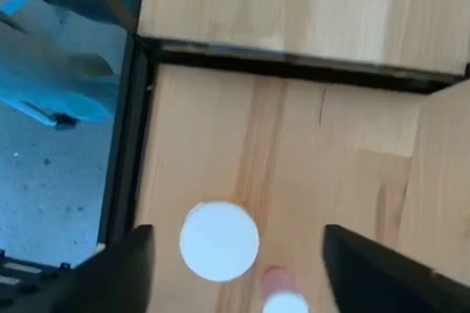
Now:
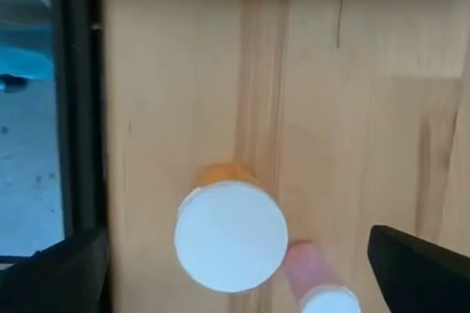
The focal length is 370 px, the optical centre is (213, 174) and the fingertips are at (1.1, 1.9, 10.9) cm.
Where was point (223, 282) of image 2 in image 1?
[210, 271]
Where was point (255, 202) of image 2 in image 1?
[238, 218]
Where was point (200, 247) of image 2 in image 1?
[197, 244]
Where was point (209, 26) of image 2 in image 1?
[228, 99]
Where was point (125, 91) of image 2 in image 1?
[162, 136]
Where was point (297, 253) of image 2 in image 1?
[273, 275]
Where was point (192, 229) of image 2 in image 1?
[194, 231]
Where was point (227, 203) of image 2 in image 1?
[220, 219]
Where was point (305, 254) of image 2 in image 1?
[279, 277]
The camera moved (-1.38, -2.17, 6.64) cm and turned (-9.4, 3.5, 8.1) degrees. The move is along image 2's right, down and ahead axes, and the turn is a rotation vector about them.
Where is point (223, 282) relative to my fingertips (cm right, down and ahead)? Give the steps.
In image 1: (210, 271)
Lens distortion: small
Without the rotation = (210, 271) rotated by (9.4, -3.5, -8.1) degrees = (197, 210)
Parallax in y = 210 - 282 = -72 px
Pixels from centre = 210 - 174 = 36 px
Depth = (focal length · move down - pixels from centre · move ahead) / parallax = (370 · (-2.17) - 36 · 6.64) / (-72) = (-802.9 - 239.04) / (-72) = -1041.94 / (-72) = 14.5 cm
Right of the camera = (x - centre x) · depth / focal length = (223 - 213) · 14.5 / 370 = 0.4 cm
Down from the camera = (y - centre y) · depth / focal length = (282 - 174) · 14.5 / 370 = 4.2 cm
Offset = (right, down, depth) - fingertips = (0.4, 4.2, 14.5) - (1.1, 1.9, 10.9) = (-0.7, 2.3, 3.6) cm
Between the fingers? no
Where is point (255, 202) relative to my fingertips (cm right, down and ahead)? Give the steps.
In image 1: (238, 218)
Lens distortion: small
Without the rotation = (238, 218) rotated by (9.4, -3.5, -8.1) degrees = (217, 155)
Parallax in y = 155 - 202 = -47 px
Pixels from centre = 155 - 174 = -19 px
Depth = (focal length · move down - pixels from centre · move ahead) / parallax = (370 · (-2.17) - (-19) · 6.64) / (-47) = (-802.9 - (-126.16)) / (-47) = -676.74 / (-47) = 14.4 cm
Right of the camera = (x - centre x) · depth / focal length = (255 - 213) · 14.4 / 370 = 1.6 cm
Down from the camera = (y - centre y) · depth / focal length = (202 - 174) · 14.4 / 370 = 1.1 cm
Offset = (right, down, depth) - fingertips = (1.6, 1.1, 14.4) - (1.1, 1.9, 10.9) = (0.5, -0.8, 3.5) cm
Between the fingers? no
